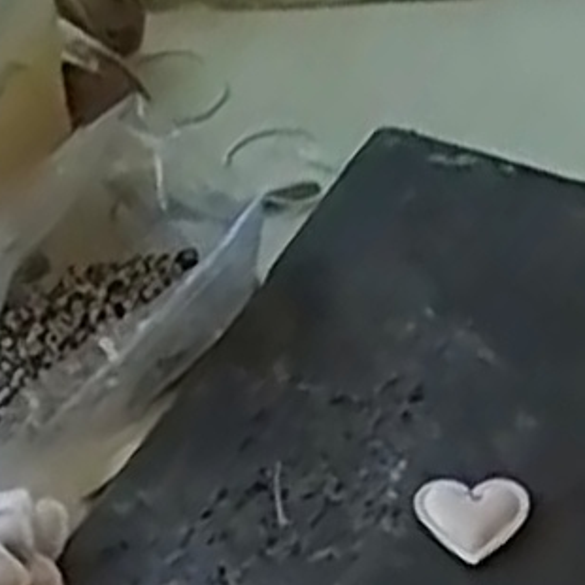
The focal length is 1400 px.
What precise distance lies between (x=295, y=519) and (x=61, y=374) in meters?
0.113

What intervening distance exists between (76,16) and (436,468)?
28.2cm

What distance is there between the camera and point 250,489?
1.464ft

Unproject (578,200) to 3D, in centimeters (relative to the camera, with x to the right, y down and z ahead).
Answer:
(10.6, -3.4, 52.6)

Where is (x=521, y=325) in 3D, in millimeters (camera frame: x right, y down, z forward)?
(80, 12, 490)

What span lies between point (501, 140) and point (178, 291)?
22.8 centimetres

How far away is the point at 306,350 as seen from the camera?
0.487 meters

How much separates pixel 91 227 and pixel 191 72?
12.3cm

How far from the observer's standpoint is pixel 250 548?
0.432m

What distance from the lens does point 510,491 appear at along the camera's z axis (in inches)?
17.10

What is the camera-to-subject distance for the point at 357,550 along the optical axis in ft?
1.408

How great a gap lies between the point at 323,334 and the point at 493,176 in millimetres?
100

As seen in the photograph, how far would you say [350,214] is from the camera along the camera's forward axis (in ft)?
1.745

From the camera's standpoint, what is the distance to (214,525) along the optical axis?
1.439ft

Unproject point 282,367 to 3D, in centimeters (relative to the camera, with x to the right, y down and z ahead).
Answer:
(-0.4, 2.6, 48.1)

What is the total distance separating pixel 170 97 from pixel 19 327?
163 mm

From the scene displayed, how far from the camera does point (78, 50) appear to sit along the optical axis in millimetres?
576

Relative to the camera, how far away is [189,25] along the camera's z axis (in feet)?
2.160

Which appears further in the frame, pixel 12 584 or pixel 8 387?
pixel 8 387
